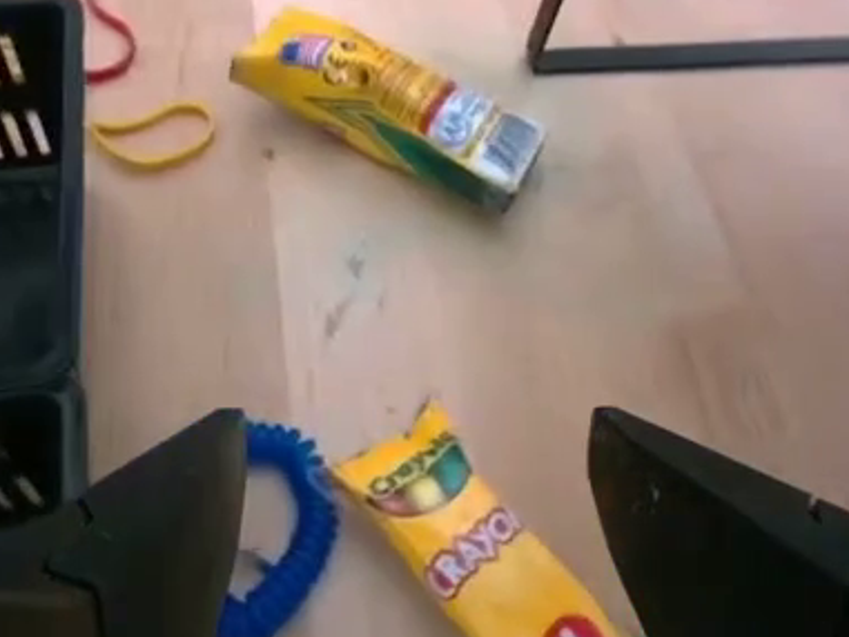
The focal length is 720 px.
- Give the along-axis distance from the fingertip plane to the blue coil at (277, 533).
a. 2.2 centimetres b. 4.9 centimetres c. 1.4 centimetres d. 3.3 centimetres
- b. 4.9 centimetres
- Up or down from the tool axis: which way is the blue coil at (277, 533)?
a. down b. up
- a. down
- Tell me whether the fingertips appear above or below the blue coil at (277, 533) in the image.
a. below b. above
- b. above
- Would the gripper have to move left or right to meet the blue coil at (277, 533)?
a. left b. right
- a. left
